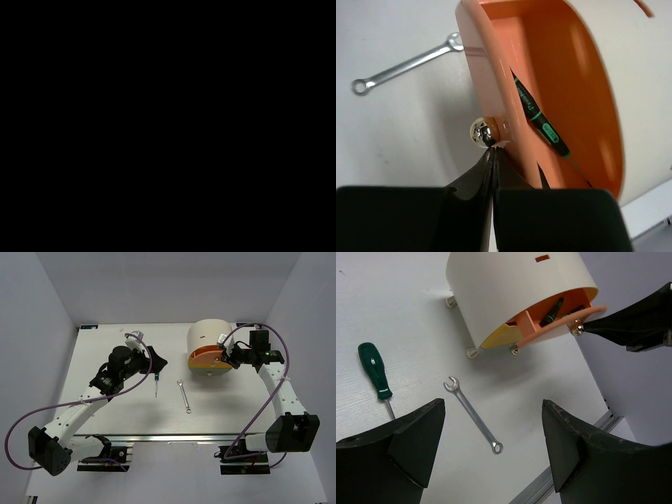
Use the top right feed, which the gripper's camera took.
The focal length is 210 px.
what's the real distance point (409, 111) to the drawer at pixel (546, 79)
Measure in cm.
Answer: about 23.5 centimetres
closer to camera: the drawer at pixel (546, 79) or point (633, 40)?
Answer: point (633, 40)
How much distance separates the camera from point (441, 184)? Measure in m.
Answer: about 0.338 metres
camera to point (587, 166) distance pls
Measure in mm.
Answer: about 186 millimetres
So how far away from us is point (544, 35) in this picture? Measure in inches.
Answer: about 7.0 inches
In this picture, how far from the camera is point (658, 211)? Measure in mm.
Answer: about 467 millimetres
